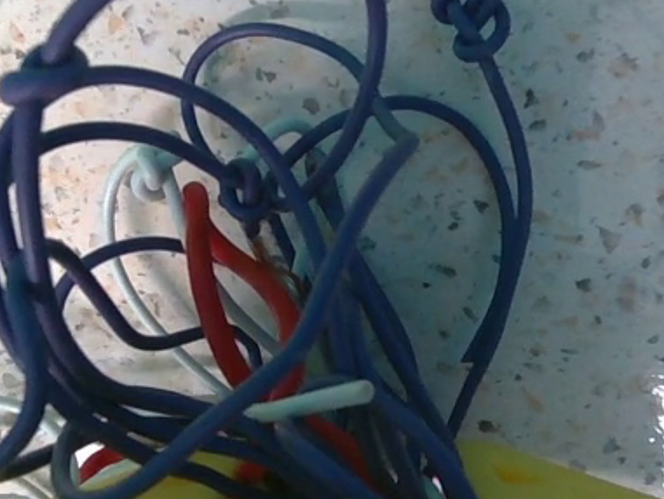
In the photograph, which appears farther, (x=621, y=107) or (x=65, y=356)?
(x=621, y=107)

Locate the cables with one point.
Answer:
[250,266]

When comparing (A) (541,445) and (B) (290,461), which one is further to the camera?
(A) (541,445)

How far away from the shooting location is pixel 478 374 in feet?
0.321

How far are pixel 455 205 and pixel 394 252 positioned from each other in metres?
0.011

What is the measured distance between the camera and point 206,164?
89 mm

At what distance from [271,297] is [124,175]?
30 mm

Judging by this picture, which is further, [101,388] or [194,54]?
[194,54]

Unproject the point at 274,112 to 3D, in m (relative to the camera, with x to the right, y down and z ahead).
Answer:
(-0.008, -0.019, 0.096)

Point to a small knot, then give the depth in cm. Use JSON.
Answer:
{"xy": [471, 13], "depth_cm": 8.6}

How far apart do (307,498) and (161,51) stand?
6.3 cm

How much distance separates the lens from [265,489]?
7.6 centimetres

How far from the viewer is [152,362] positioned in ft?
0.360

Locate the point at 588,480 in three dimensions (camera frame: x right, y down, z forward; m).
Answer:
(0.029, 0.026, 0.078)

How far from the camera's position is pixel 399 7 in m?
0.089

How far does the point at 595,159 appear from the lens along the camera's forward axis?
8.9 centimetres

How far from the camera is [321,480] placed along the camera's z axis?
2.65 inches

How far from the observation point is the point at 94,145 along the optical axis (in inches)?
4.04

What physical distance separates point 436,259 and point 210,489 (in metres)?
0.043
